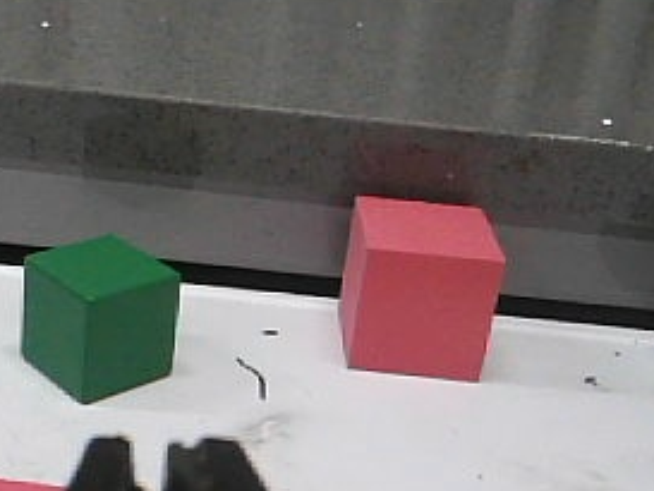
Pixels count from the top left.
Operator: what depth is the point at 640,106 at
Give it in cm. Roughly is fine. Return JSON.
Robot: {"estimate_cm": 63}
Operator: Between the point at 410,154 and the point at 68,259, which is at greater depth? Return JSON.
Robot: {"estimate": "point at 410,154"}
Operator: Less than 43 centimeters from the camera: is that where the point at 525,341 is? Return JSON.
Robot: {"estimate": false}
